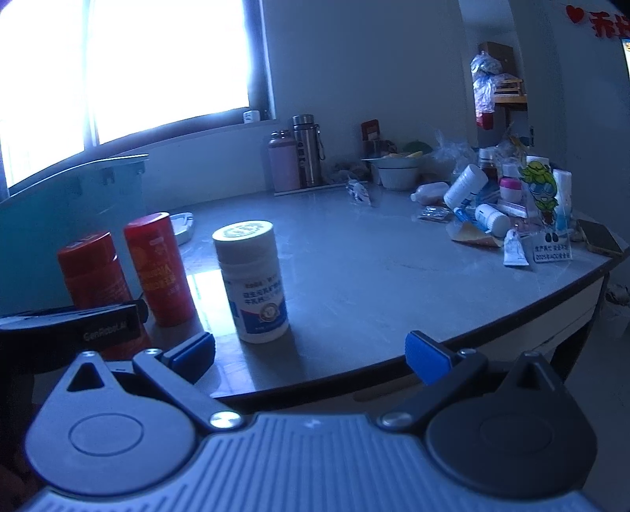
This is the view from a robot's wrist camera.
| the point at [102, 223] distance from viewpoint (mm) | 245 |
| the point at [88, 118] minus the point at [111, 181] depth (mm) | 547 |
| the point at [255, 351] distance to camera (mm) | 229 |
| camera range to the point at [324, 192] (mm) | 787 |
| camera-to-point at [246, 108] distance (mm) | 966 |
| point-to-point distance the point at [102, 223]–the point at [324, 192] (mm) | 618 |
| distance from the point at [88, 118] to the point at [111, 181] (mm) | 971 |
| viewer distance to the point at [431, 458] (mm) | 43 |
